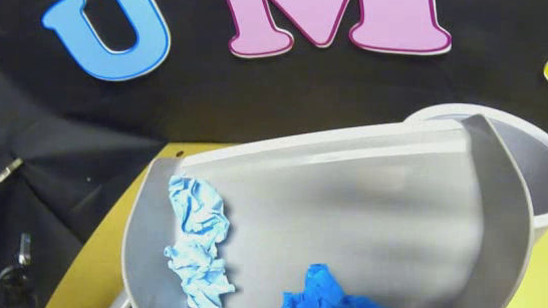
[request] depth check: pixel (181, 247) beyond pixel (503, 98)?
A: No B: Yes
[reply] A
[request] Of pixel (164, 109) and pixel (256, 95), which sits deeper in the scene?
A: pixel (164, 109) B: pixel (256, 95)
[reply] A
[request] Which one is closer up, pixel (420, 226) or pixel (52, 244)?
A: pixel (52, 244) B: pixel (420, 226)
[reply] B
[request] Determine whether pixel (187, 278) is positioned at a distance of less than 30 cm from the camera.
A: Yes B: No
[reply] A
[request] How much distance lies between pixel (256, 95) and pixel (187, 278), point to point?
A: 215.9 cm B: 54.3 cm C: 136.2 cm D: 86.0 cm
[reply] B
